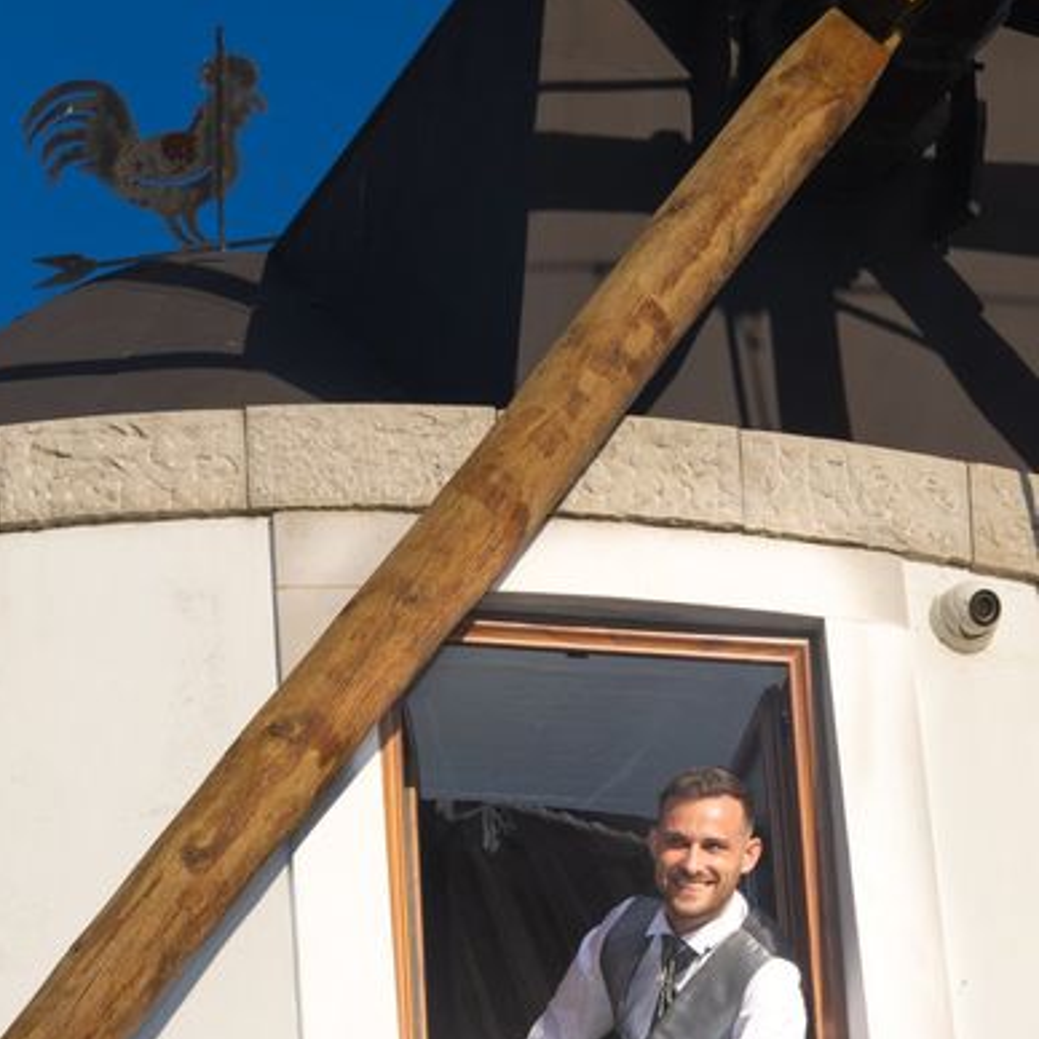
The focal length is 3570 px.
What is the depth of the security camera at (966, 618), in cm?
1264.1
